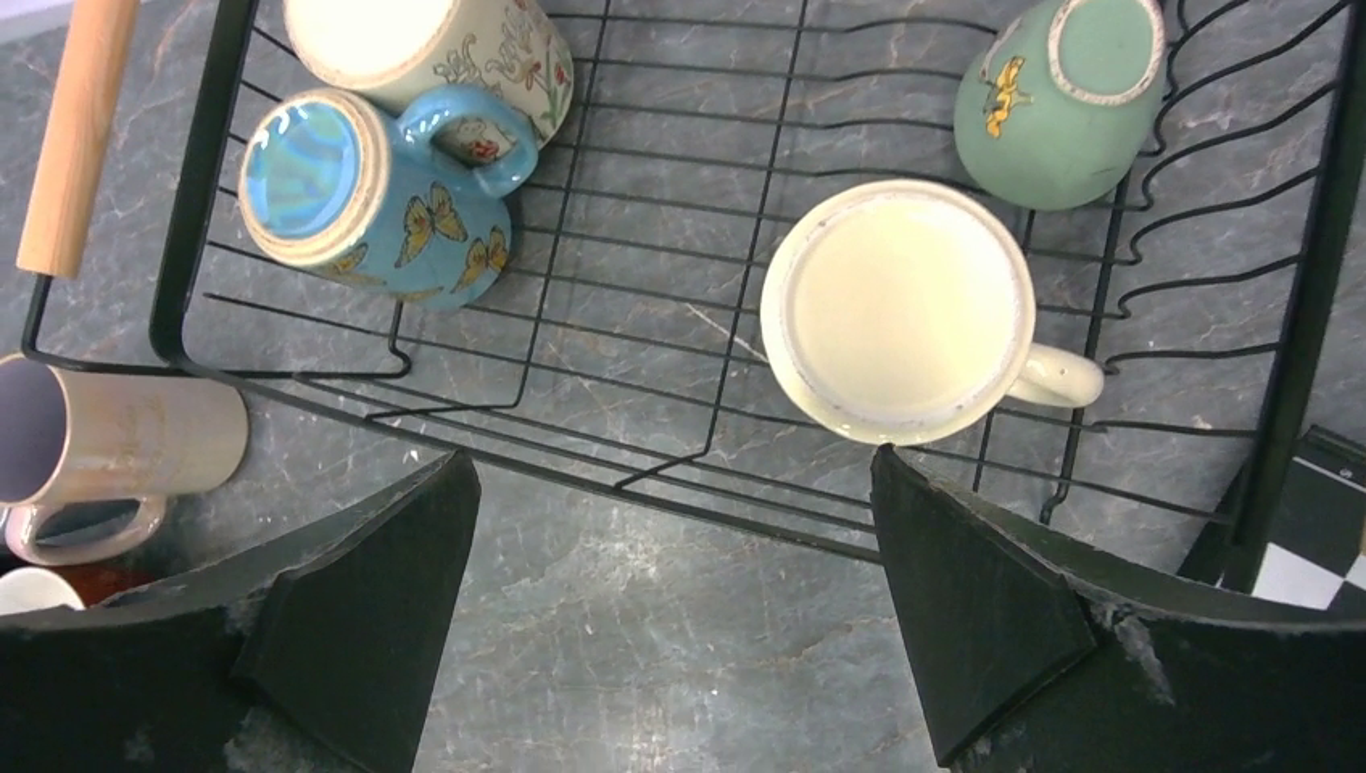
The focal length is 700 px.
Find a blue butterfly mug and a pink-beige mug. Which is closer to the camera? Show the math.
Blue butterfly mug: at (368, 210), depth ~ 30.5 cm
Pink-beige mug: at (111, 435), depth ~ 39.3 cm
Compare the depths: 30.5 < 39.3
Answer: blue butterfly mug
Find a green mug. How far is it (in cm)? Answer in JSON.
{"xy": [1060, 92], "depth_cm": 27.2}
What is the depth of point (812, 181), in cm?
38.6
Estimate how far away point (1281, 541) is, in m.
0.287
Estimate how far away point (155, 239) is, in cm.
52.7
